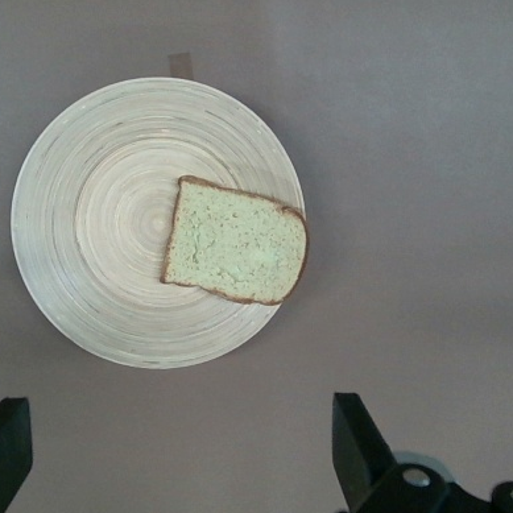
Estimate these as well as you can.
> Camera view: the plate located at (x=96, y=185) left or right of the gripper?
Pretty sure it's left.
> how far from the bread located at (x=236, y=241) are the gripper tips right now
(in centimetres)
I'd put it at 35.7 cm.
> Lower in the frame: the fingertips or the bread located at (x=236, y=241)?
In the frame, the fingertips appear lower than the bread located at (x=236, y=241).
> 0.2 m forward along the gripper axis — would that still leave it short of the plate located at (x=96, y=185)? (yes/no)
Yes.
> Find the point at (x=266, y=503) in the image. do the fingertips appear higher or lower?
In the image, the fingertips appear higher than the point at (x=266, y=503).
